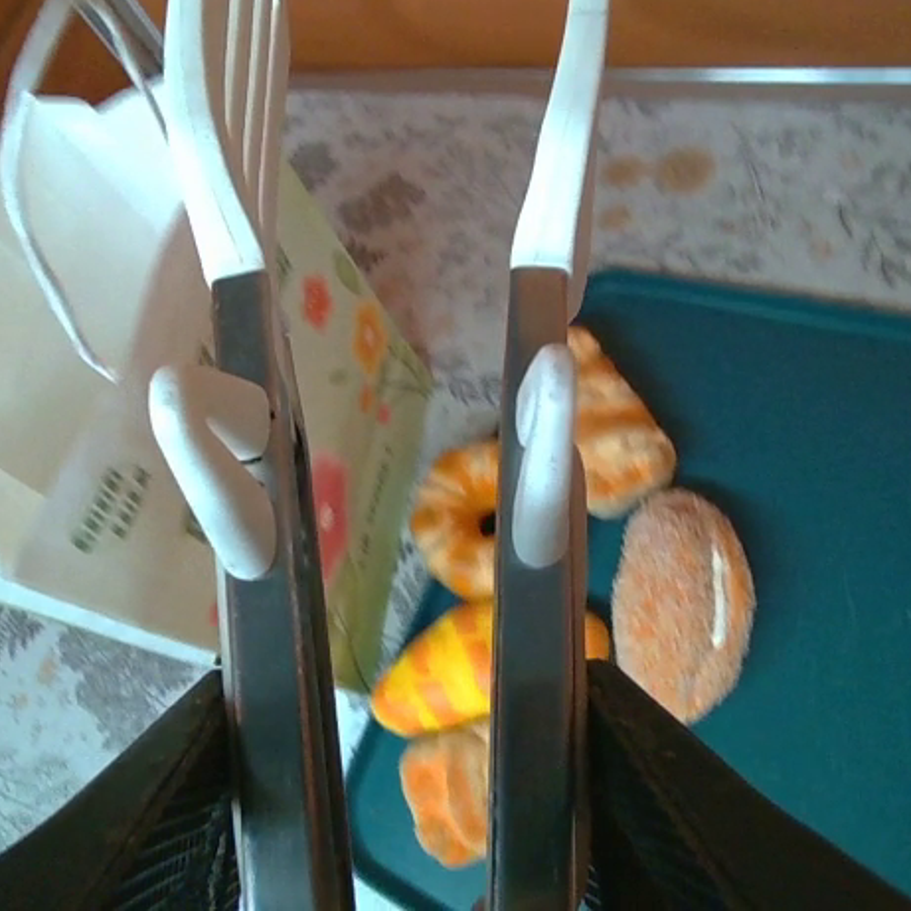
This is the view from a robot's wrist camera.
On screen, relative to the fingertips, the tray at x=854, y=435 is higher.
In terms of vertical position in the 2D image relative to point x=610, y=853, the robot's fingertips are further up.
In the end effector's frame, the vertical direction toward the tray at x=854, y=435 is down.
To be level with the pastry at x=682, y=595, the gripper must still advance 207 millimetres.
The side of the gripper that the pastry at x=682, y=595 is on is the right.
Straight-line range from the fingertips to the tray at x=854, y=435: 385 millimetres.
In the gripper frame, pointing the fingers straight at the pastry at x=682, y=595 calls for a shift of 127 millimetres to the right and 145 millimetres down.
